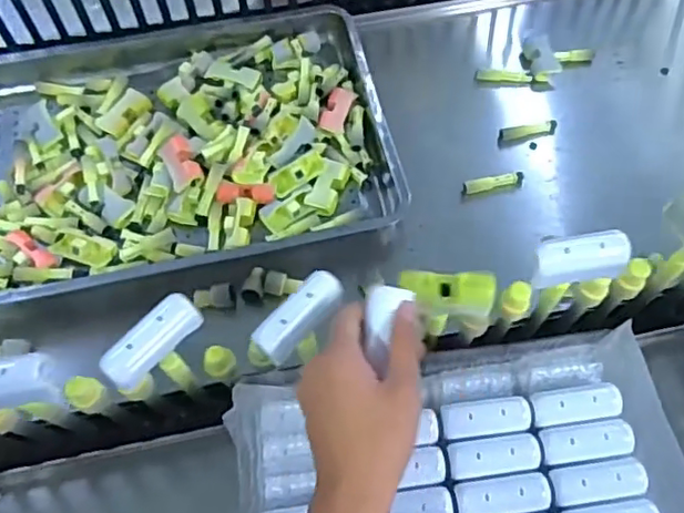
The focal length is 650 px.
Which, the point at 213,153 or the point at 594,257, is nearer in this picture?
the point at 594,257

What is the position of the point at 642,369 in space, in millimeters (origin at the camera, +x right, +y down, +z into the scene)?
(264, 98, 566)

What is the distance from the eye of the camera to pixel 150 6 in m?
0.933

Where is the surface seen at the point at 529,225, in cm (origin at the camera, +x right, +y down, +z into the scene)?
(24.8, -4.2, 84.2)

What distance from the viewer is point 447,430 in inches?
22.22

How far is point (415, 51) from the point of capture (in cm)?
109.0

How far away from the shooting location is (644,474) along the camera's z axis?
534mm

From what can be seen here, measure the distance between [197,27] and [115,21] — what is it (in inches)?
4.79

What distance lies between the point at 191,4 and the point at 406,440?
2.531 ft

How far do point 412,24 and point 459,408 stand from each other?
76.0 centimetres

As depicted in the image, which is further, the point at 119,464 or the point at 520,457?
the point at 119,464

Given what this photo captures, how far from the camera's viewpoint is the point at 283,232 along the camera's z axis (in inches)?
32.03

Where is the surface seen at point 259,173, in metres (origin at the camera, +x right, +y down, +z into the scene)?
(-0.104, -0.107, 0.824)

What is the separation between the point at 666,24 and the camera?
1075mm

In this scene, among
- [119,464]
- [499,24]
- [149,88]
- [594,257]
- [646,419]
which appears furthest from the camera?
[499,24]

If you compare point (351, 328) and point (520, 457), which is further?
point (520, 457)

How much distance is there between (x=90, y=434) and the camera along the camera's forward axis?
0.676m

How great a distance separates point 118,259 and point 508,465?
0.505 meters

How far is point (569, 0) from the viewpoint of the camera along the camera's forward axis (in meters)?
1.074

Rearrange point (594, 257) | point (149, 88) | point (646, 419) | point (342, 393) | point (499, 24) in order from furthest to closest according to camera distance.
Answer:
1. point (499, 24)
2. point (149, 88)
3. point (646, 419)
4. point (594, 257)
5. point (342, 393)

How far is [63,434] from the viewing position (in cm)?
67.6

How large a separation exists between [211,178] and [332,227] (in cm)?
16.8

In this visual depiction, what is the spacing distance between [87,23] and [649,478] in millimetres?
918
